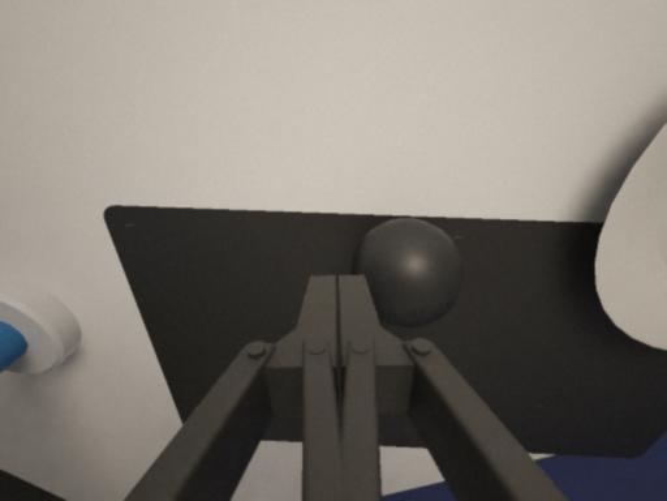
the ball at (409, 272) depth from viewpoint	14 cm
distance between pixel (249, 82) and pixel (100, 390)	32 cm
estimated depth of pixel (249, 82)	15 cm
depth reading for pixel (467, 281)	21 cm
sensor-to-pixel (265, 99) distance	16 cm
pixel (586, 31) distance from the ball at (409, 272)	14 cm
deeper object, pixel (145, 244) vs pixel (381, 144)	pixel (145, 244)
